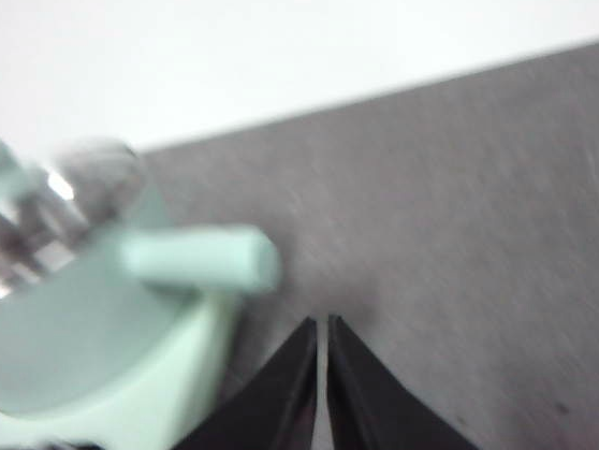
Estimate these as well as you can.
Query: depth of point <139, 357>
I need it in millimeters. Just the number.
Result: 293
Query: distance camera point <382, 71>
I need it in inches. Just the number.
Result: 27.4
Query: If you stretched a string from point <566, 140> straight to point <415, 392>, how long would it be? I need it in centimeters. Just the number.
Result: 31.8
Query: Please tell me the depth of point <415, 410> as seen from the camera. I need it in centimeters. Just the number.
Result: 7.9
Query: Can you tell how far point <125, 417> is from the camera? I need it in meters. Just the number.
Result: 0.264
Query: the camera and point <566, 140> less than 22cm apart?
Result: nope
